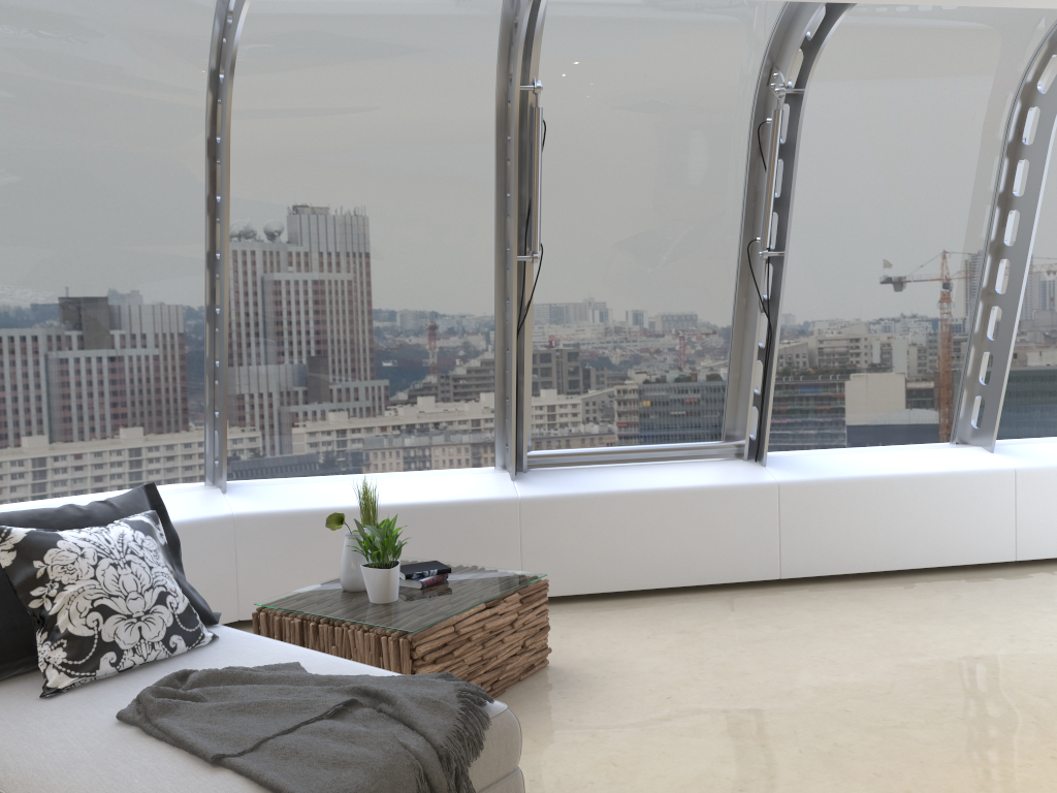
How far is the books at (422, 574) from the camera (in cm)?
412.9
